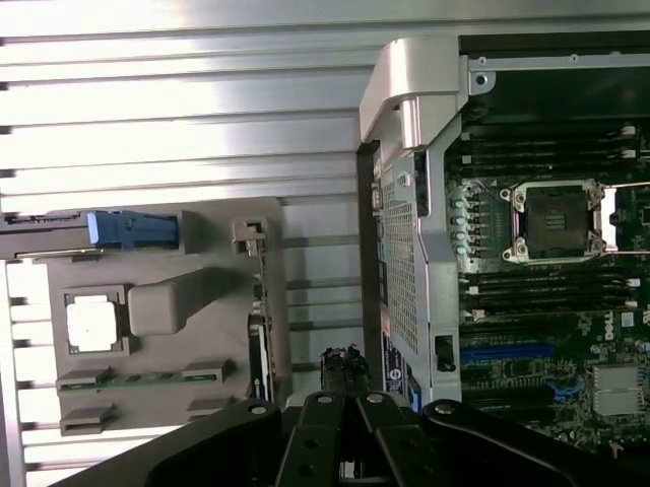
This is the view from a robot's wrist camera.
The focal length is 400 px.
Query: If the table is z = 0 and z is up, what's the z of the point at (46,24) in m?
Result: 0.000
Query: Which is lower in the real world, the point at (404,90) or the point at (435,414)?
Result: point at (404,90)
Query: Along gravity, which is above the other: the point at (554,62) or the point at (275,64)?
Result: point at (554,62)
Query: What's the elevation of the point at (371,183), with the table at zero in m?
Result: 0.021
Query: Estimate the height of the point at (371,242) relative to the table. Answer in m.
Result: 0.016
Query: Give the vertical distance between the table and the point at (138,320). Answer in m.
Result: 0.145
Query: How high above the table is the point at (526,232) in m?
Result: 0.017
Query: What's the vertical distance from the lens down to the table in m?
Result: 0.375
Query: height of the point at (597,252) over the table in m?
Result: 0.017
